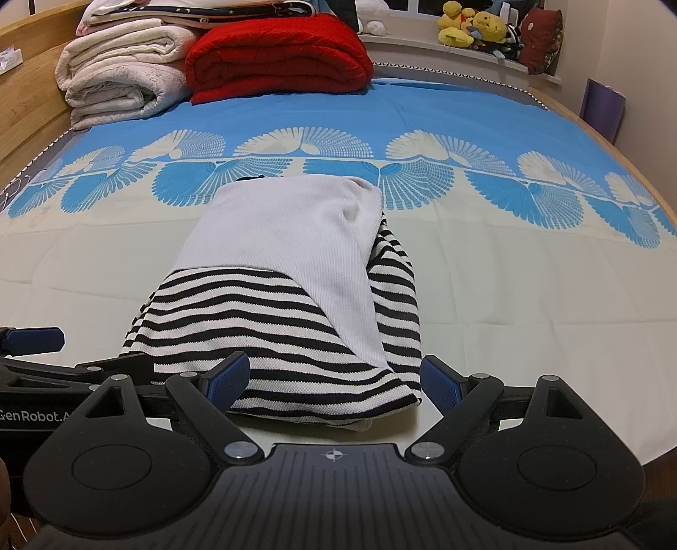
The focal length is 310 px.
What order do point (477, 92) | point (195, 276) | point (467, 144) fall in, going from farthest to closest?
point (477, 92) → point (467, 144) → point (195, 276)

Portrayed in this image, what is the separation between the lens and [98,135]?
0.757 m

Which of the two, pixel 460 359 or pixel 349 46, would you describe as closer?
pixel 460 359

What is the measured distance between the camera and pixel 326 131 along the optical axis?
25.17 inches

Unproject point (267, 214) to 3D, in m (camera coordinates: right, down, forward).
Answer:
(-0.066, -0.067, 0.298)

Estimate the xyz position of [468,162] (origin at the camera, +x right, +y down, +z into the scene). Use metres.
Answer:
(0.263, -0.241, 0.560)

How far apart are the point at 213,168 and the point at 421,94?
0.723 metres

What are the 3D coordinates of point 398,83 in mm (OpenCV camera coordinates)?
(218, -695, 932)

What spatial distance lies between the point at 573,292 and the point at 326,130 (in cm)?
57.5

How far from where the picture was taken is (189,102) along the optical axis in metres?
0.850

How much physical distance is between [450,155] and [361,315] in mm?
469

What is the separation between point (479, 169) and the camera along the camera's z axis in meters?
0.541

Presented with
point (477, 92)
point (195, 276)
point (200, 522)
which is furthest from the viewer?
point (477, 92)

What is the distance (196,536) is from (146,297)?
1.183 ft

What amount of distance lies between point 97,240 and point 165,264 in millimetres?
184

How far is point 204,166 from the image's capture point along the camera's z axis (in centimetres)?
54.7

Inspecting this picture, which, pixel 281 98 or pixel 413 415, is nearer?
pixel 413 415

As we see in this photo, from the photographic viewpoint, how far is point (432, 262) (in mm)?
370

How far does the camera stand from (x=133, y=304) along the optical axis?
1.059 feet

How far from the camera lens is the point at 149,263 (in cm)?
36.9

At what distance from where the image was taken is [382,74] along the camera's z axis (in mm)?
1013

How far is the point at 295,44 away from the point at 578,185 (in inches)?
31.92

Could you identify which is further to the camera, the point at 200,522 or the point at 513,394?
the point at 513,394
